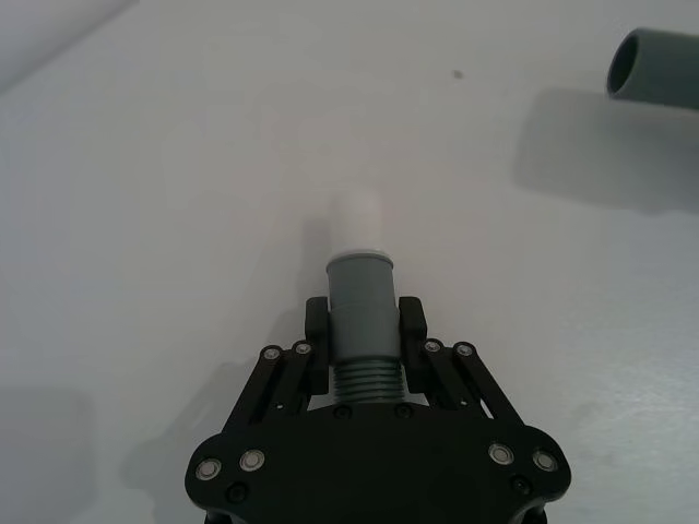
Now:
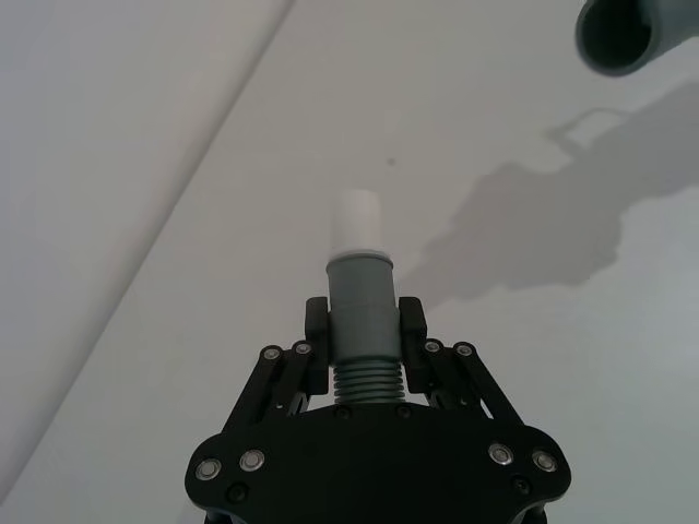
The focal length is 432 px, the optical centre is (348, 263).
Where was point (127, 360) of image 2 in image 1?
out of view
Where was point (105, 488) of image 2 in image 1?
out of view
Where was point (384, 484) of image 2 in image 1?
on the gripper
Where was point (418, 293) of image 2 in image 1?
[401, 251]
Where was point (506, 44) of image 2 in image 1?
out of view
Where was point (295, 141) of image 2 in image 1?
out of view
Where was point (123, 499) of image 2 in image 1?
out of view
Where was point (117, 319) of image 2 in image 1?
out of view
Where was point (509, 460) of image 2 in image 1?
on the gripper
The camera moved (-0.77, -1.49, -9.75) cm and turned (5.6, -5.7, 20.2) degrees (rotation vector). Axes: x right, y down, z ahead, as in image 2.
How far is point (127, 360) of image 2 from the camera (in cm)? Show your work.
In image 1: out of view, so can't triangulate
Depth by eye: about 23.1 cm
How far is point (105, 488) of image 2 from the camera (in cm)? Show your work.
In image 1: out of view, so can't triangulate
Depth by eye: about 20.0 cm
